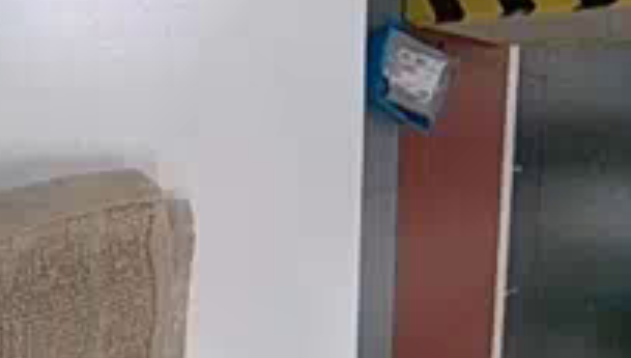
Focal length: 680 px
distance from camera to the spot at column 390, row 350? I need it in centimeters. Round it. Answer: 218
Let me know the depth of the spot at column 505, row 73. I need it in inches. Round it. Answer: 110
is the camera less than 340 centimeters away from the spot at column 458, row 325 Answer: yes
